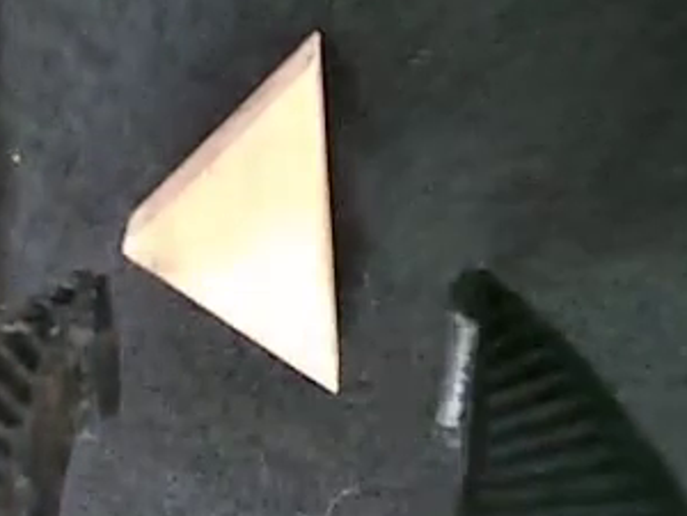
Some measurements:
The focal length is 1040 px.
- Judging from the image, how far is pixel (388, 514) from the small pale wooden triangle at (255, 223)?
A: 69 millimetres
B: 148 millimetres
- A
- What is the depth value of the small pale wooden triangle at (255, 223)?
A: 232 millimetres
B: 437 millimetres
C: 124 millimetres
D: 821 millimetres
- C
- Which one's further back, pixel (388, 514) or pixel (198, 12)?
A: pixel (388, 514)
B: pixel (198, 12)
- A
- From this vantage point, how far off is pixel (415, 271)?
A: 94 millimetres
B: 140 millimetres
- B
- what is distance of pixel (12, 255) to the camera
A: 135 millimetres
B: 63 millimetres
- A
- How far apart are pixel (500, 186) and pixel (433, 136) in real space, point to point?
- 11 millimetres
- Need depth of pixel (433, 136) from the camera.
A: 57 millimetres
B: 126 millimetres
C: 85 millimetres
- B
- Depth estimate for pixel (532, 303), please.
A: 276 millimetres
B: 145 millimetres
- B
